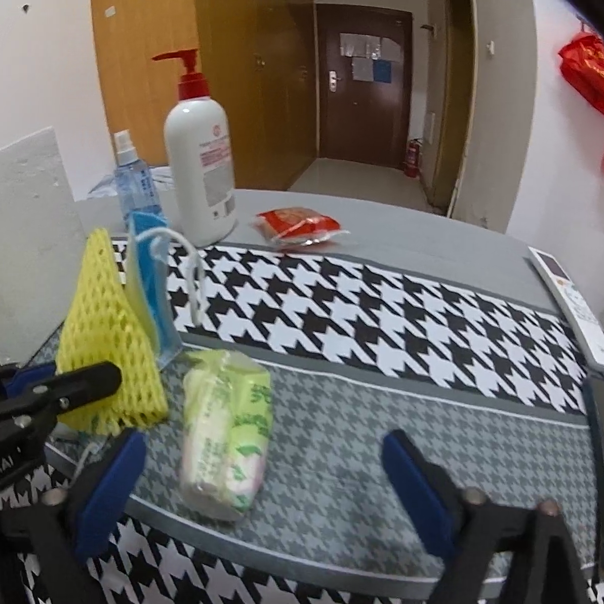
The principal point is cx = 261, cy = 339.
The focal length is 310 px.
[request] Hey, could you tell me where the red snack packet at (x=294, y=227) sits relative to the gripper camera? Give me x, y, z in m, with the axes defined as x right, y down, z forward.
[reply] (0.028, -0.105, 0.265)
[request] Locate the green-printed tissue pack in 3D relative to the camera. Output x, y, z in m, where the axes are x right, y down, z forward.
[reply] (-0.016, 0.020, 0.139)
